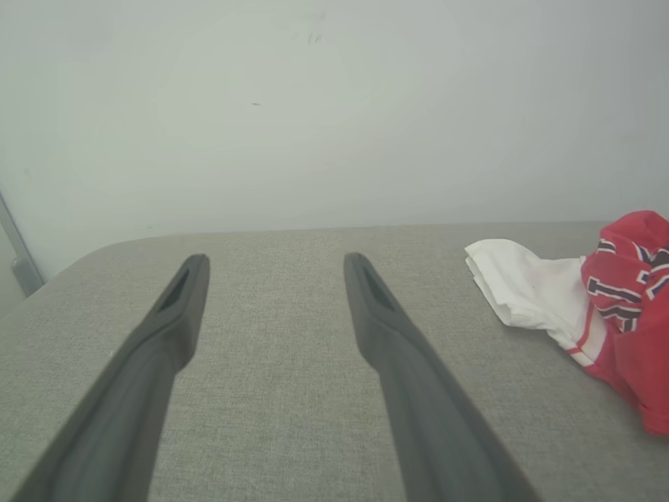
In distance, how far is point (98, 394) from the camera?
0.189 feet

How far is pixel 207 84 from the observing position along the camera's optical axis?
1.850 ft

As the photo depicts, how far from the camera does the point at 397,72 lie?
0.564 meters

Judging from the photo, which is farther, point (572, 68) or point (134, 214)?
point (134, 214)

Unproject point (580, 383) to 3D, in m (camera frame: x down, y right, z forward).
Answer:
(0.090, 0.166, 0.248)

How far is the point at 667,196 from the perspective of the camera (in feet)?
2.219

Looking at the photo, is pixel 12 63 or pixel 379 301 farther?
pixel 12 63

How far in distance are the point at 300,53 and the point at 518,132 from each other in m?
0.396

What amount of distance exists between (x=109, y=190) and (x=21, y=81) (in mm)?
254

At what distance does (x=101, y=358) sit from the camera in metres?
0.273

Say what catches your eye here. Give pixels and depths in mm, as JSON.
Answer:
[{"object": "garment", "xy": [645, 321], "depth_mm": 218}]

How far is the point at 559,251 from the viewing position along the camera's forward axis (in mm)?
405

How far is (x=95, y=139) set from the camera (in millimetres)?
604

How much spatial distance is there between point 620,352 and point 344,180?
492 mm

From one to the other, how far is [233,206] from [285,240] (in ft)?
0.868

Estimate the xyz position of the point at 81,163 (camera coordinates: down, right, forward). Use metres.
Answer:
(-0.181, -0.522, 0.628)

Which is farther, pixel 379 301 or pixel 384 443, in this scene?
pixel 384 443

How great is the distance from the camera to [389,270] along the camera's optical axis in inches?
14.74
